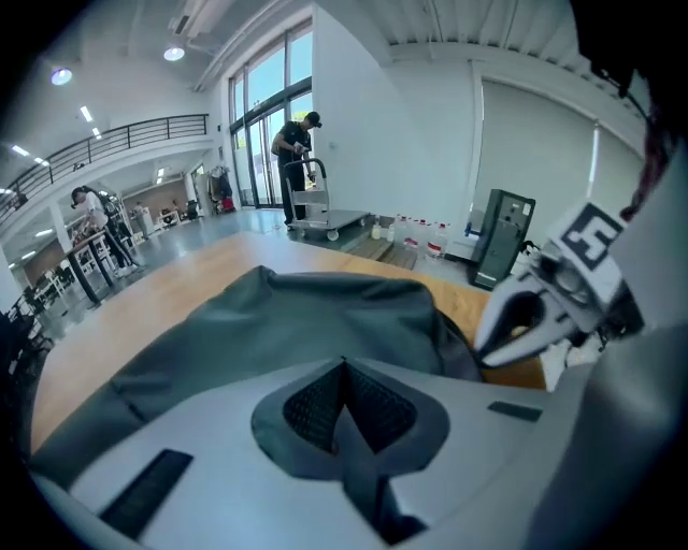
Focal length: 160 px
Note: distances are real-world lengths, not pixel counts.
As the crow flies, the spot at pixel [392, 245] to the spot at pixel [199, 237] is 11.0 feet.
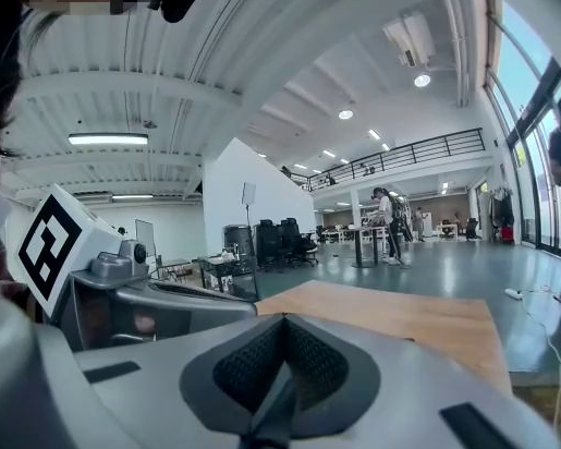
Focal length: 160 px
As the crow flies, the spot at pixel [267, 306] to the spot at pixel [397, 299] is 2.1 feet.
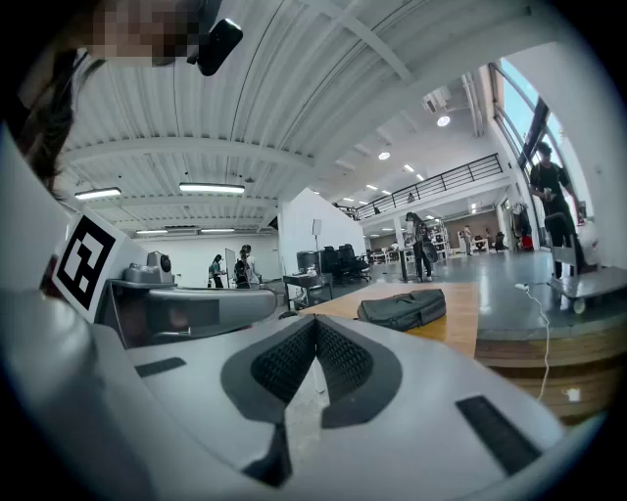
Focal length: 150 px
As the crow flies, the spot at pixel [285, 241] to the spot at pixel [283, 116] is 9.1 feet.
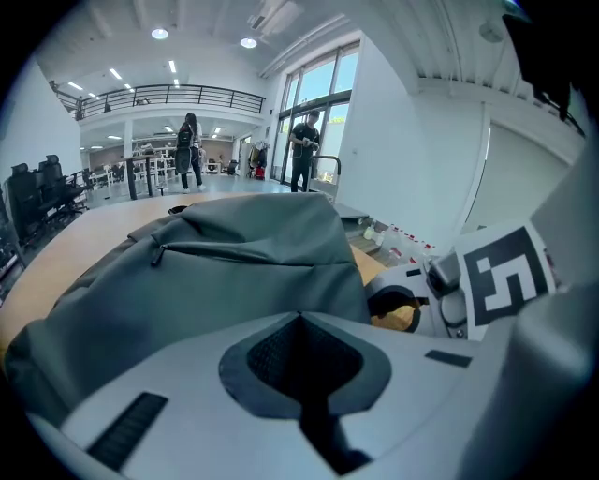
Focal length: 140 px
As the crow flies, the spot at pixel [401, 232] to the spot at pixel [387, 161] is 3.8 feet.
